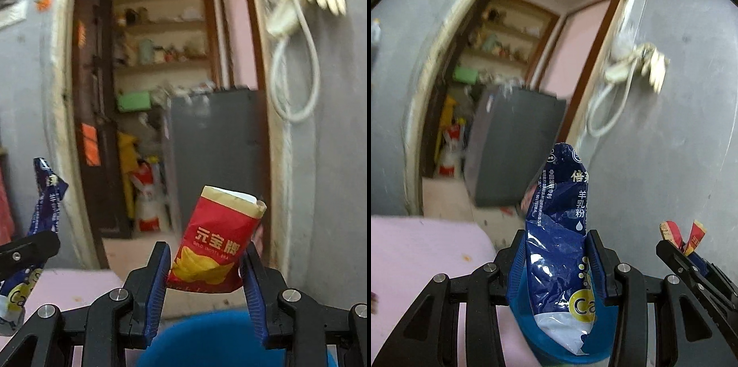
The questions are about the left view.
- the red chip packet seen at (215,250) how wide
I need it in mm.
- 24 millimetres.
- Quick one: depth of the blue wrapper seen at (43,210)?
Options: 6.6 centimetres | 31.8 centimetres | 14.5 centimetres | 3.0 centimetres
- 14.5 centimetres
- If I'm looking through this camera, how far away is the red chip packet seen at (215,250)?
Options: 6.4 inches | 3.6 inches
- 3.6 inches
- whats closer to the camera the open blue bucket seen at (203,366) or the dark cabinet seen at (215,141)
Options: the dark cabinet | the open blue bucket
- the open blue bucket
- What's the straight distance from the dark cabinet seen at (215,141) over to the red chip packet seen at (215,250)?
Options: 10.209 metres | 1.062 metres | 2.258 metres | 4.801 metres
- 1.062 metres
